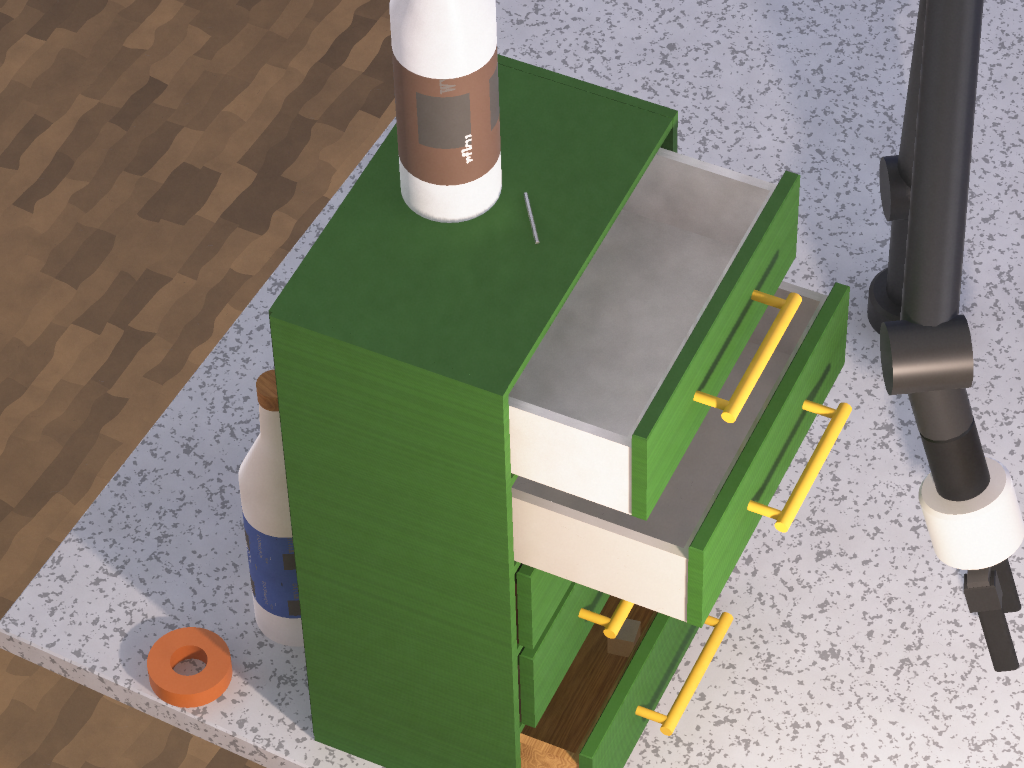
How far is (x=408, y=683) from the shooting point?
299.5 cm

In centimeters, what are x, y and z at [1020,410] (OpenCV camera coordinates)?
(45.6, 2.4, 334.3)

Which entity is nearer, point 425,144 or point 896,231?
point 425,144

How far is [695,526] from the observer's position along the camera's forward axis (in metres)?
2.848

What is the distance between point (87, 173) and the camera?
14.960 feet

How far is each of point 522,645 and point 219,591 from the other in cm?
41.4

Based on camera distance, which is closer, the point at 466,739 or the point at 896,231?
the point at 466,739

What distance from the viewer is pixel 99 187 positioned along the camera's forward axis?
4544mm

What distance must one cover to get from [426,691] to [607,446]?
39.7 cm

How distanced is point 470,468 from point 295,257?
77.9 centimetres

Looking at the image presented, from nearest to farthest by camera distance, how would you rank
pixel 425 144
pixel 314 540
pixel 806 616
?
1. pixel 425 144
2. pixel 314 540
3. pixel 806 616

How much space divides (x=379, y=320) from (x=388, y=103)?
76.27 inches

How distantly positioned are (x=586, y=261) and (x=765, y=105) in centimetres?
88.8

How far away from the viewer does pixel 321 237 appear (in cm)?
276.9

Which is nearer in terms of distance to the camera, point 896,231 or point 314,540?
point 314,540

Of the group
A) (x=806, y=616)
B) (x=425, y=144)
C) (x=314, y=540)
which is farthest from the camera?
(x=806, y=616)

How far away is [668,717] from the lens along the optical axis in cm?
305.7

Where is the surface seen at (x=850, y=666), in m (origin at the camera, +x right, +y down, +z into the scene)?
(0.287, 0.239, 3.163)

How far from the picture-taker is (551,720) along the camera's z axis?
3118 mm

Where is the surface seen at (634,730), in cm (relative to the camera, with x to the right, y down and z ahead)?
(10.1, 28.6, 308.1)

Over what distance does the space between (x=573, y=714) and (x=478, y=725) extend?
149mm

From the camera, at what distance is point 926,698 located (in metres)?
3.139

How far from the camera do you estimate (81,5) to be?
4.754m
